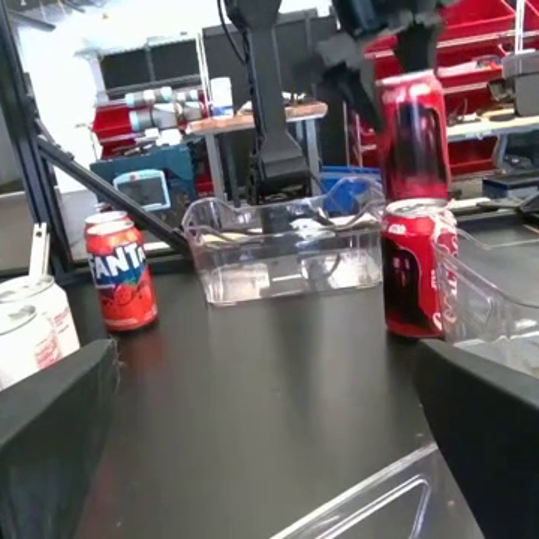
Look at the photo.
Hey, can you tell me if the red soda can located at 116,240 is wider than 5 cm?
=> Yep
Against the red soda can located at 116,240, is the red Coca-Cola can located at 418,223 positioned right or left in this shot?
=> right
